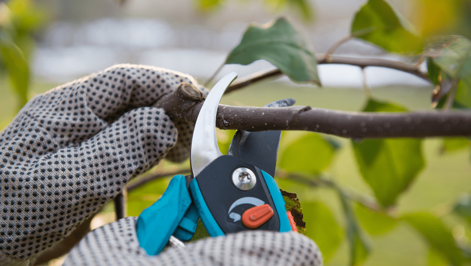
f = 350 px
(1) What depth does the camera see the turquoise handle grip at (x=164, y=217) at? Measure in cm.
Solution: Roughly 17.3 cm
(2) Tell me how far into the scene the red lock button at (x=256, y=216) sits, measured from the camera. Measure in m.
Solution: Roughly 0.176 m
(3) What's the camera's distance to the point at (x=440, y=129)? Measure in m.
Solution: Roughly 0.139 m
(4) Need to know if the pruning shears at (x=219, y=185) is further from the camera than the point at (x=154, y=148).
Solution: No
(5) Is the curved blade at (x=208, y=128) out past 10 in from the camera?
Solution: No
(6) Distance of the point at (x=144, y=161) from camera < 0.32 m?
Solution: Yes
